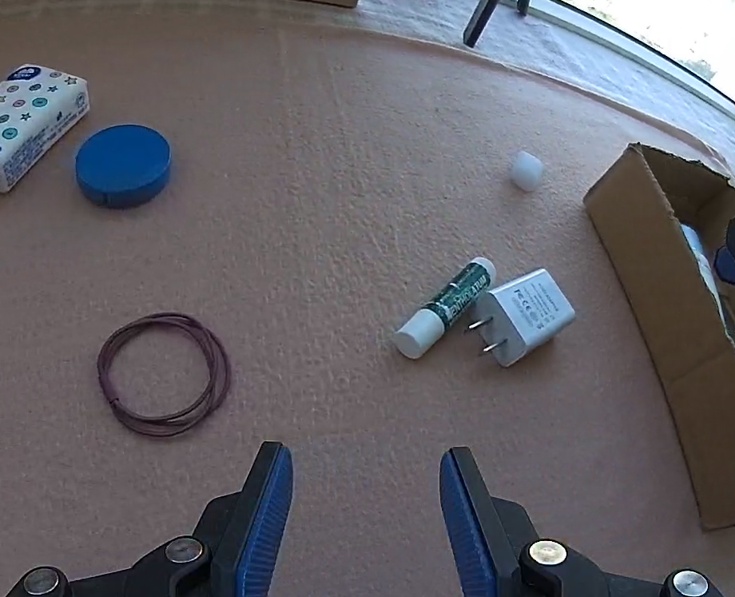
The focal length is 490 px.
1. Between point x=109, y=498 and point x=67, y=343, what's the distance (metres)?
0.066 metres
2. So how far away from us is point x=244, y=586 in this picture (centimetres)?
6.8 centimetres
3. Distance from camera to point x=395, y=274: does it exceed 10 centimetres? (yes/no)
Yes
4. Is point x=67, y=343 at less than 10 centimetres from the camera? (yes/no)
No
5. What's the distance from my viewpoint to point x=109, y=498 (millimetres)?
152 millimetres
